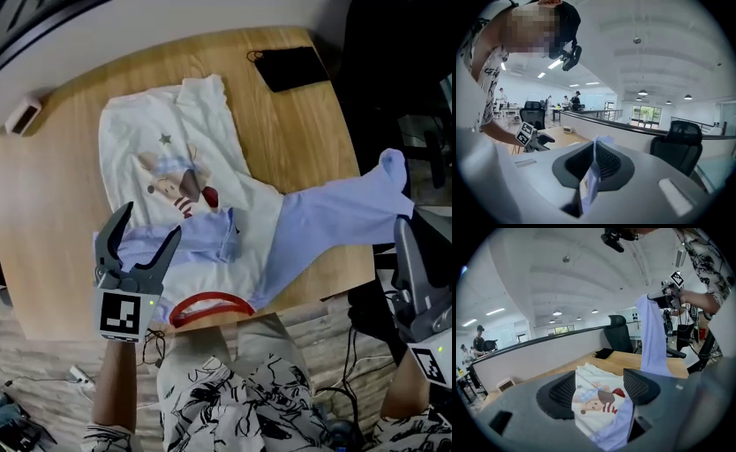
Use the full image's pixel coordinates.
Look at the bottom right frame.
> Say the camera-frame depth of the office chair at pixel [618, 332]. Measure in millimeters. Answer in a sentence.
The distance between the lens and the office chair at pixel [618, 332] is 861 mm.
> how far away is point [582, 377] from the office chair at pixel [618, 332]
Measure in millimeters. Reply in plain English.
Straight-line distance, the office chair at pixel [618, 332] to point [582, 377]: 713 mm.
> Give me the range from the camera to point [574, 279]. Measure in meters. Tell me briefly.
Point [574, 279] sits 2.568 m from the camera.
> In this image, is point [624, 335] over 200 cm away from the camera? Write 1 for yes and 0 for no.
0
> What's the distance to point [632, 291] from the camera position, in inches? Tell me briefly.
Point [632, 291] has a depth from the camera of 155.0 in.
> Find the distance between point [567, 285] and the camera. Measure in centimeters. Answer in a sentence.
The estimated depth of point [567, 285] from the camera is 285.9 cm.
